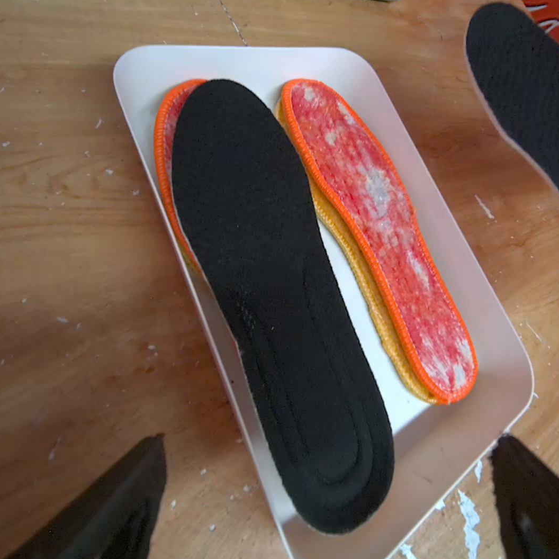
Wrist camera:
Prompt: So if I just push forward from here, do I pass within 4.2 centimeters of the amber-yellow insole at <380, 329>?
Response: No.

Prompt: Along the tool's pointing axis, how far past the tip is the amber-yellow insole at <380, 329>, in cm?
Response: 12.6 centimeters.

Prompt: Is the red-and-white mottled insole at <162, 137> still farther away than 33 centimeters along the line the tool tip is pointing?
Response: No.

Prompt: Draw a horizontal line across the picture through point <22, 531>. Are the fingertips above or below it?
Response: Above.

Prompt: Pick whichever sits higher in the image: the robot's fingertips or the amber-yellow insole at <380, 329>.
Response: The amber-yellow insole at <380, 329>.

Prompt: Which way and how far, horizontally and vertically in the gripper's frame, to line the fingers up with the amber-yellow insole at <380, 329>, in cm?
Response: Right: 3.7 centimeters; down: 6.2 centimeters.

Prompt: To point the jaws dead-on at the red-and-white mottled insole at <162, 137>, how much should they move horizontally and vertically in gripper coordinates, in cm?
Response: Left: 8.9 centimeters; up: 5.2 centimeters.

